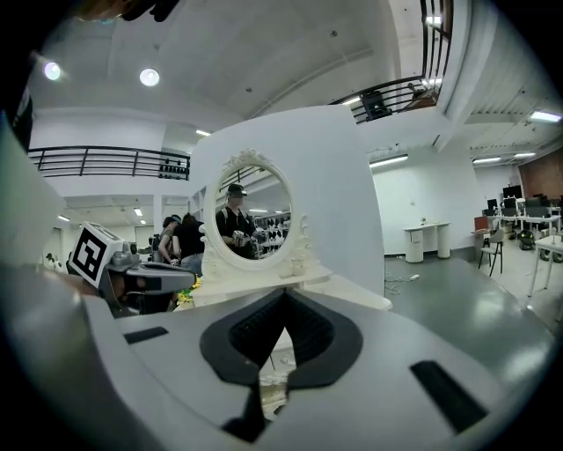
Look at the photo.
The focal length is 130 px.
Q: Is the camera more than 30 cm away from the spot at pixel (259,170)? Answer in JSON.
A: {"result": true}
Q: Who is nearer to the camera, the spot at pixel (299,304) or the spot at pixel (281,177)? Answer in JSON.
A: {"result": "spot at pixel (299,304)"}
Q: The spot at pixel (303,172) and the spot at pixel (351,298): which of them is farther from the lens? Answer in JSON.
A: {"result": "spot at pixel (303,172)"}
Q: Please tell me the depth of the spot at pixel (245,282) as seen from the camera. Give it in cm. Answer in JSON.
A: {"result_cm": 66.8}
